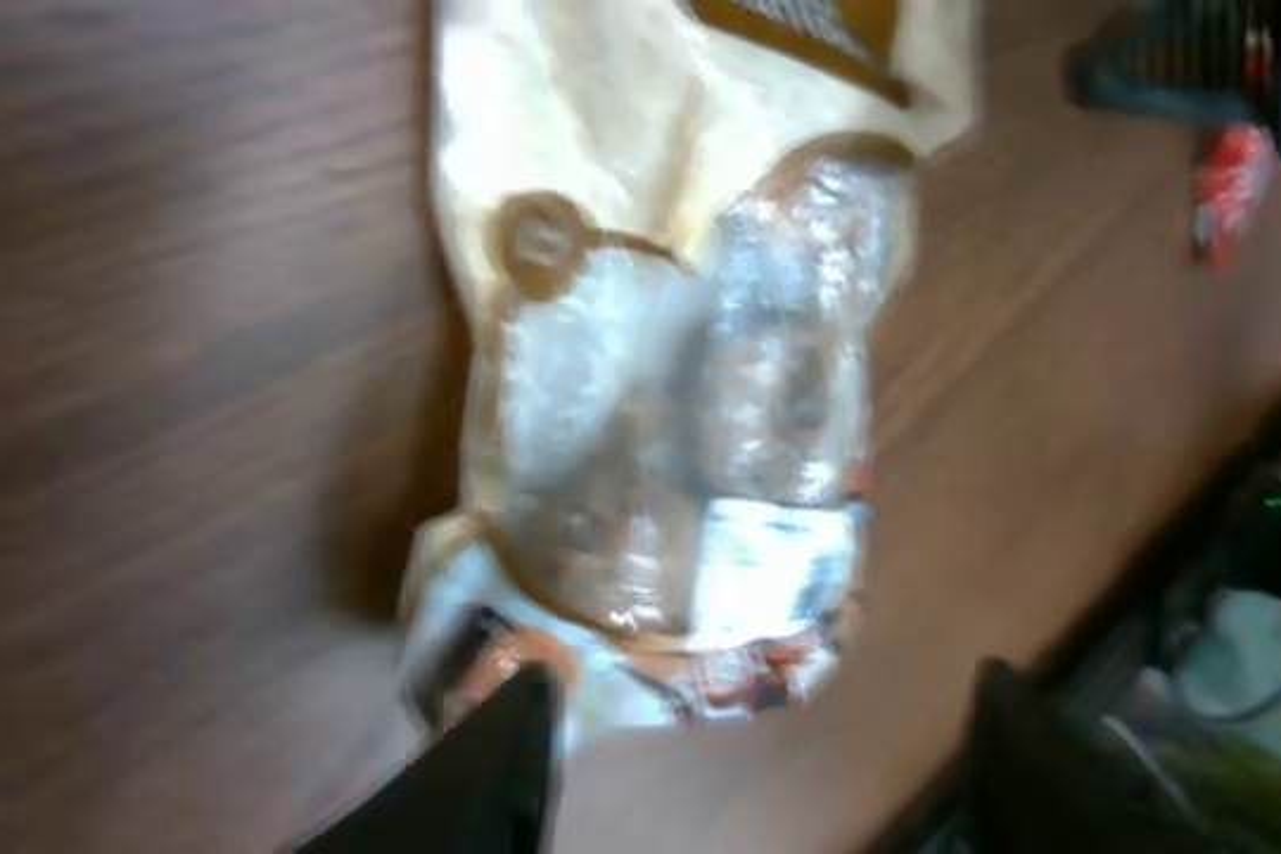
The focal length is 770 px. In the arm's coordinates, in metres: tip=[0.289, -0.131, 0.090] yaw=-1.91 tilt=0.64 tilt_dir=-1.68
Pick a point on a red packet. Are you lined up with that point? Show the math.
Red packet: at (1234, 174)
Where the gripper would land if it went straight down: (495, 473)
Gap right in the picture ≈ 0.350 m
Gap up in the picture ≈ 0.066 m
Picture right, in the arm's axes = (cos(yaw), sin(yaw)) = (cos(-1.91), sin(-1.91)) = (-0.333, -0.943)
Picture up, in the arm's axes = (-sin(yaw), cos(yaw)) = (0.943, -0.333)
Move = gap right × picture right + gap up × picture up = 0.350 × (-0.333, -0.943) + 0.066 × (0.943, -0.333) = (-0.054, -0.352) m
Target = tip + move = (0.289, -0.131) + (-0.054, -0.352) = (0.235, -0.483) m
Distance to move = √((-0.054)² + (-0.352)²) = 0.356 m
Lined up (within 0.02 m)? 0.356 ≥ 0.02, so no
